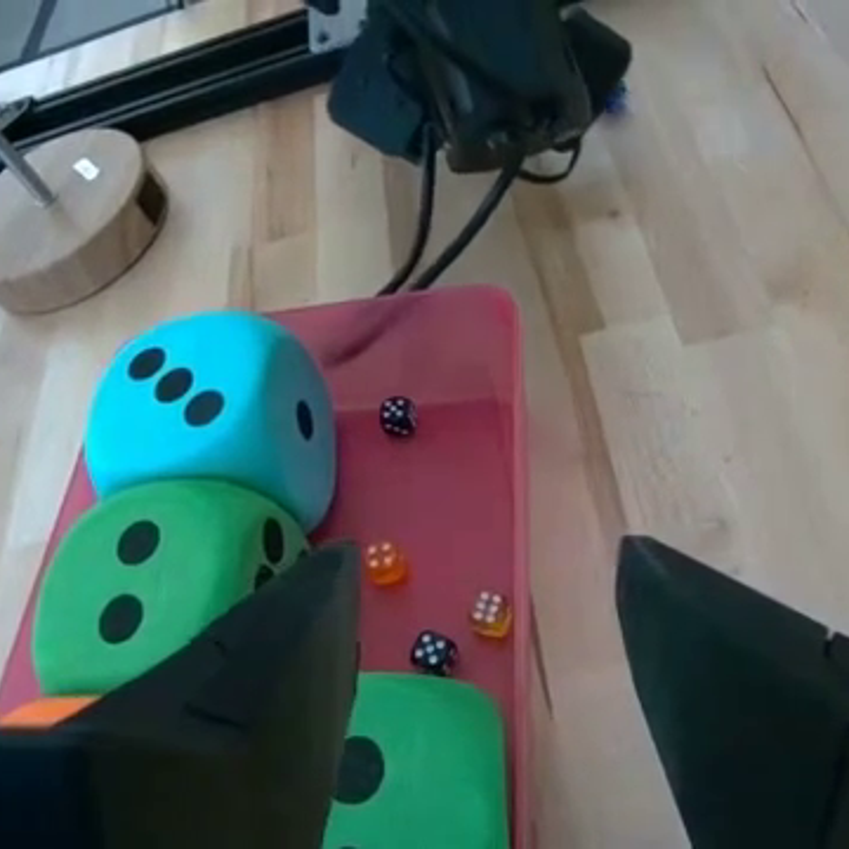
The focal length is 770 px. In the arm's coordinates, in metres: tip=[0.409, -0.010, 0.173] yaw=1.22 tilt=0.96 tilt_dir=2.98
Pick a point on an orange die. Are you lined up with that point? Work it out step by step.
Orange die: at (494, 609)
Spot straight below the gripper: (603, 780)
Error right in the picture ~ -0.033 m
Error up in the picture ~ 0.062 m
Picture right, in the arm's axes = (cos(yaw), sin(yaw)) = (cos(1.22), sin(1.22)) = (0.344, 0.939)
Picture up, in the arm's axes = (-sin(yaw), cos(yaw)) = (-0.939, 0.344)
Move = error right * picture right + error up * picture up = -0.033 * (0.344, 0.939) + 0.062 * (-0.939, 0.344) = (-0.070, -0.010) m
Target = tip + move = (0.409, -0.010) + (-0.070, -0.010) = (0.339, -0.020) m
Length of the move = sqrt((-0.070)**2 + (-0.010)**2) = 0.071 m
Lined up (within 0.02 m)? 0.071 >= 0.02, so no
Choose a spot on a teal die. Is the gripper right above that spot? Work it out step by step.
Teal die: at (211, 404)
Spot straight below the gripper: (603, 780)
Error right in the picture ~ -0.124 m
Error up in the picture ~ 0.125 m
Picture right, in the arm's axes = (cos(yaw), sin(yaw)) = (cos(1.22), sin(1.22)) = (0.344, 0.939)
Picture up, in the arm's axes = (-sin(yaw), cos(yaw)) = (-0.939, 0.344)
Move = error right * picture right + error up * picture up = -0.124 * (0.344, 0.939) + 0.125 * (-0.939, 0.344) = (-0.160, -0.073) m
Target = tip + move = (0.409, -0.010) + (-0.160, -0.073) = (0.249, -0.083) m
Length of the move = sqrt((-0.160)**2 + (-0.073)**2) = 0.176 m
Lined up (within 0.02 m)? 0.176 >= 0.02, so no
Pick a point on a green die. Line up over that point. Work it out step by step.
Green die: at (173, 550)
Spot straight below the gripper: (603, 780)
Error right in the picture ~ -0.130 m
Error up in the picture ~ 0.066 m
Picture right, in the arm's axes = (cos(yaw), sin(yaw)) = (cos(1.22), sin(1.22)) = (0.344, 0.939)
Picture up, in the arm's axes = (-sin(yaw), cos(yaw)) = (-0.939, 0.344)
Move = error right * picture right + error up * picture up = -0.130 * (0.344, 0.939) + 0.066 * (-0.939, 0.344) = (-0.107, -0.099) m
Target = tip + move = (0.409, -0.010) + (-0.107, -0.099) = (0.302, -0.109) m
Length of the move = sqrt((-0.107)**2 + (-0.099)**2) = 0.146 m
Lined up before the move (within 0.02 m)? 0.146 >= 0.02, so no
